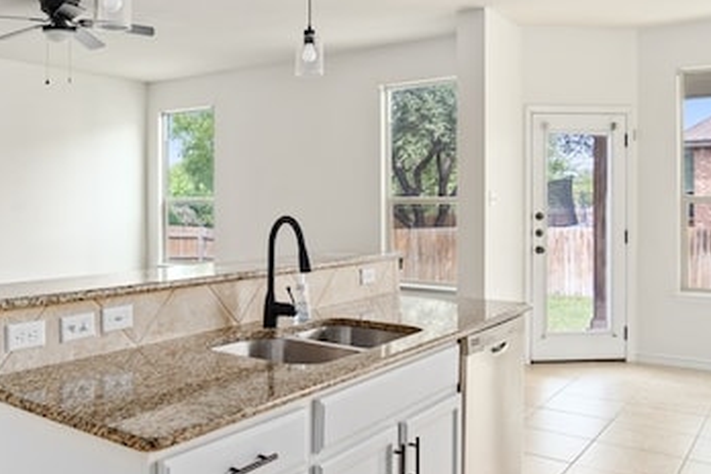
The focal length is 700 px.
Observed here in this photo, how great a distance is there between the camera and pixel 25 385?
1642 millimetres

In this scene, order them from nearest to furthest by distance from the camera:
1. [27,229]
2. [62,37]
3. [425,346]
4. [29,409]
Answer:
[29,409] < [425,346] < [62,37] < [27,229]

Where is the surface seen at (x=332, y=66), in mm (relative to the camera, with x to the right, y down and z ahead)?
(-236, -1615, 6601)

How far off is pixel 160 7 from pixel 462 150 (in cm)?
239

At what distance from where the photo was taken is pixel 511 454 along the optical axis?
300cm

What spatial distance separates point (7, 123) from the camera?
6.30 meters

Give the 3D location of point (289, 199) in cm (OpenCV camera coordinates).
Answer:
(-68, -38, 699)

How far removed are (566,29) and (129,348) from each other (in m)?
4.85

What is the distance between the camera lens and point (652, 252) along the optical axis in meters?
6.01

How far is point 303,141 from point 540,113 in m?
2.21

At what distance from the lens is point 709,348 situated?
5885 millimetres

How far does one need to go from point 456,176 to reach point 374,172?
3.15ft

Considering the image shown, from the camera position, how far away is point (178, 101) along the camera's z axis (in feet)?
25.1

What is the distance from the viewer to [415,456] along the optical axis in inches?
88.7

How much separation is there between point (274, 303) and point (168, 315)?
0.40 m

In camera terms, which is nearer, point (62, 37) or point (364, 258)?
point (364, 258)

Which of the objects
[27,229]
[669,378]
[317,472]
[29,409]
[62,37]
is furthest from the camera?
[27,229]

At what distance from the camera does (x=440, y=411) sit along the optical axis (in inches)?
95.3

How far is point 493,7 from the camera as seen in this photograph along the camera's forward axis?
16.7 feet

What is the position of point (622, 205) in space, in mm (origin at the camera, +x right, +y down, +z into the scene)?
(2064, -265, 5979)

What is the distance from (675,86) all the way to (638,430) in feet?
9.34

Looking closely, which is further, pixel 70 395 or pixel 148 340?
pixel 148 340
